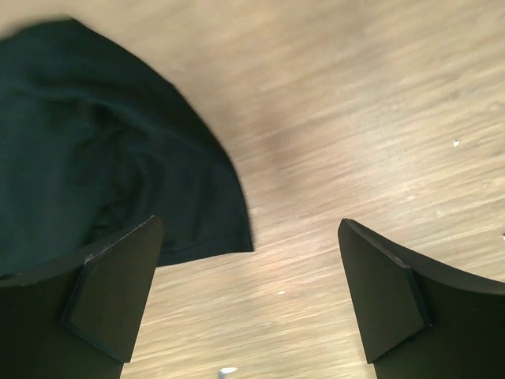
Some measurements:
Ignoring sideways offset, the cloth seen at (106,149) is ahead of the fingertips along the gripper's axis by 4.5 inches.
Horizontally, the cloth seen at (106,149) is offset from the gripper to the left.
